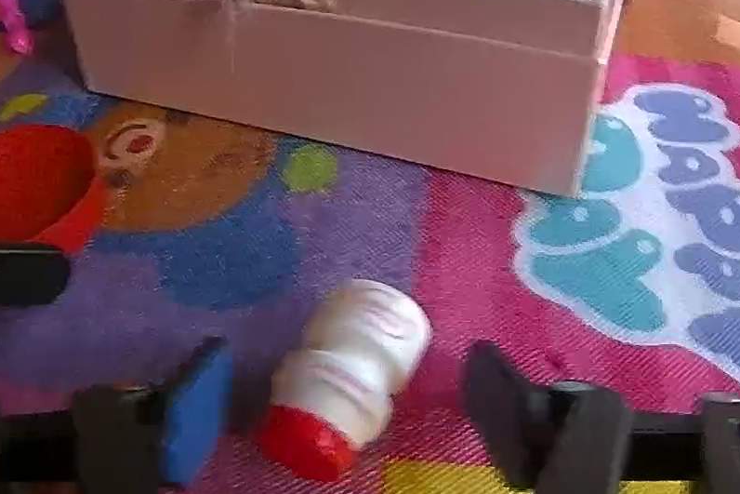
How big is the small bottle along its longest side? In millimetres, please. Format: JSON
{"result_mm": 43}
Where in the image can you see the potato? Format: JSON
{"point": null}
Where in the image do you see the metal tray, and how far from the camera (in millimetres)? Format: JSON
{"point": null, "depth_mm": null}
